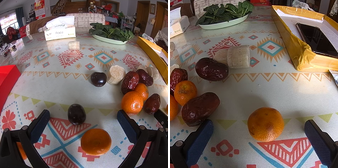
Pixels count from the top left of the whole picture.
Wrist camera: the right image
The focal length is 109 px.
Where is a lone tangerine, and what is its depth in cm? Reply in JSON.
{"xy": [265, 123], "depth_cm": 8.6}
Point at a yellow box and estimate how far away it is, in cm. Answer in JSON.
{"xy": [303, 51], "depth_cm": 13.3}
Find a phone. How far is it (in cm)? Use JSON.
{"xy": [317, 40], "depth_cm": 20.9}
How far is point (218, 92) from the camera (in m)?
0.141
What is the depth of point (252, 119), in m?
0.093
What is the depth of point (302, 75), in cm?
15.9
